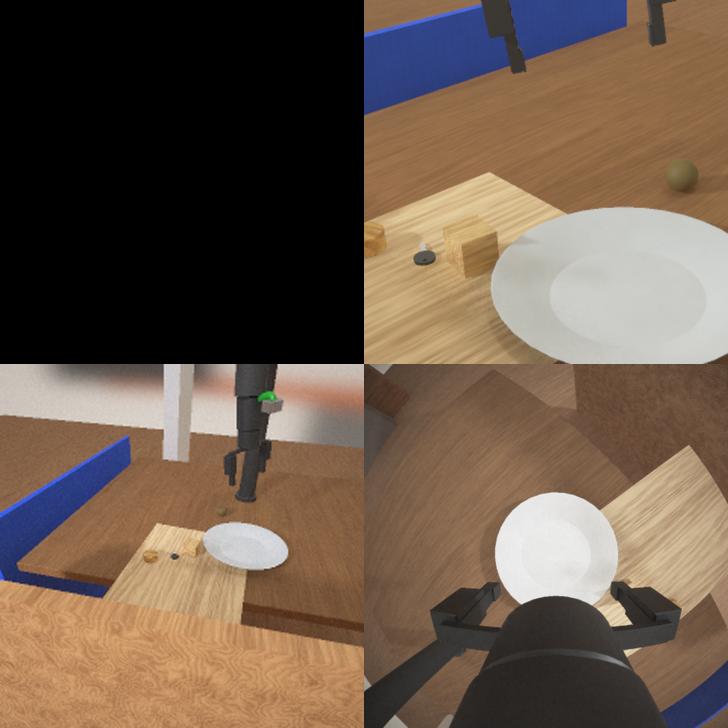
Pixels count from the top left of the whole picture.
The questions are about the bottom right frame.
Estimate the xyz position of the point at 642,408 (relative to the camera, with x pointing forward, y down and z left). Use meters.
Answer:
(0.513, -0.516, -0.347)

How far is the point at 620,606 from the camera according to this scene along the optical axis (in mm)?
380

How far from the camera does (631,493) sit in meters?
0.365

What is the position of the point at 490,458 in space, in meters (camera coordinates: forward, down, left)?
(0.422, -0.213, 0.140)

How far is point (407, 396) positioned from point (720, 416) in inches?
99.17

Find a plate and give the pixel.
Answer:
[556, 550]

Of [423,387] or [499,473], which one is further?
[423,387]

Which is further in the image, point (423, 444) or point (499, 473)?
point (423, 444)

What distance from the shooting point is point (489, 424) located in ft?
1.380

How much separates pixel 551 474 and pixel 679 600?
1.349ft

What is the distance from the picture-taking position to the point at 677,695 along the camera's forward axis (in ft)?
1.155

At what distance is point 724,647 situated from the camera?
321 millimetres

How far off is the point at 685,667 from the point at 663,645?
13.1 centimetres

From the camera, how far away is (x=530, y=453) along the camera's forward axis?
0.403 metres

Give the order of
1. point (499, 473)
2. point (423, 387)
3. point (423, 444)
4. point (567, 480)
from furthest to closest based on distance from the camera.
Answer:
1. point (423, 387)
2. point (423, 444)
3. point (499, 473)
4. point (567, 480)

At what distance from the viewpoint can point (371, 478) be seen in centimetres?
136.2

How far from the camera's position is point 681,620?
0.352m

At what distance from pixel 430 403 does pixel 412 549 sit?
164.0 centimetres
